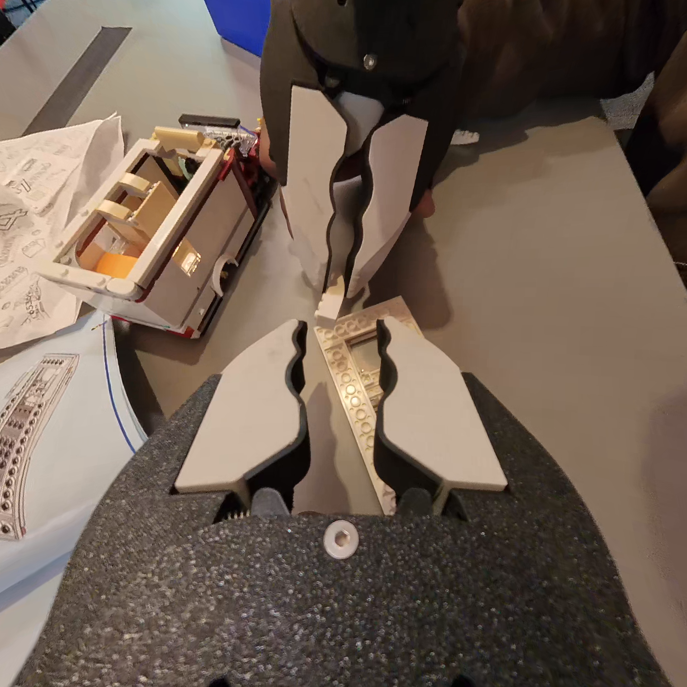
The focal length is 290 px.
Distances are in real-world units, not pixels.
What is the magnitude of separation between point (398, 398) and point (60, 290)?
10.26 inches

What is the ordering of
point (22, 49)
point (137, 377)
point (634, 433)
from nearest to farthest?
1. point (634, 433)
2. point (137, 377)
3. point (22, 49)

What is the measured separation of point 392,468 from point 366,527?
0.073ft

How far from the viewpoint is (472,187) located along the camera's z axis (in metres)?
0.25

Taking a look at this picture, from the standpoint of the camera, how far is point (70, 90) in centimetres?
35.4

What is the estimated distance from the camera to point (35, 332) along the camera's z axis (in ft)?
0.67

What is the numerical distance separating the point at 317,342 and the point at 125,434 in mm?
118

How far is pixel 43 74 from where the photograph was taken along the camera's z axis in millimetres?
373

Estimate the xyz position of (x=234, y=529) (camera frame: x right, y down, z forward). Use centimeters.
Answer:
(-1.9, 3.3, 5.1)

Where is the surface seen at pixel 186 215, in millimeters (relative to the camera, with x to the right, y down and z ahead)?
(-93, -76, 171)

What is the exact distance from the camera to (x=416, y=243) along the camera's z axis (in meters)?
0.23

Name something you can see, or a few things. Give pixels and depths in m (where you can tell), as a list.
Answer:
- boxy brick-built model (149, 230)
- cream studded frame plate (349, 390): 0.179 m
- brick (329, 305): 0.155 m

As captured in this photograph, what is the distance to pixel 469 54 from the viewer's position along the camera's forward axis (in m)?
0.22

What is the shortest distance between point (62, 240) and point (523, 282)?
295 millimetres

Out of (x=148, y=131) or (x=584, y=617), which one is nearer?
(x=584, y=617)

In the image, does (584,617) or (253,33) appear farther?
(253,33)

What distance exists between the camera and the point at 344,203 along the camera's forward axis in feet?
0.83

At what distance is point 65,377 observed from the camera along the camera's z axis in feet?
0.56
